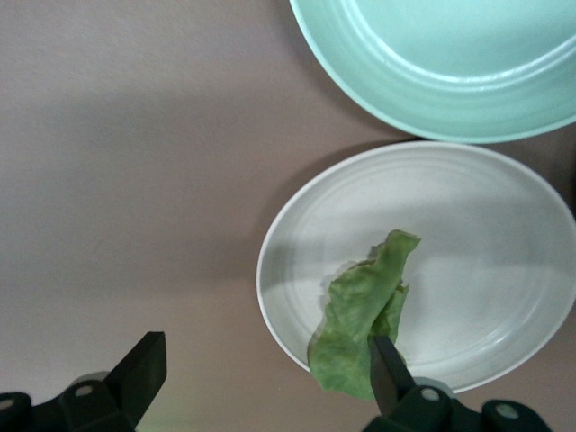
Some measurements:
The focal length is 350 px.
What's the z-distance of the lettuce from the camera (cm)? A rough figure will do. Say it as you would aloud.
twenty-two centimetres
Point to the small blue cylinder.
no small blue cylinder visible
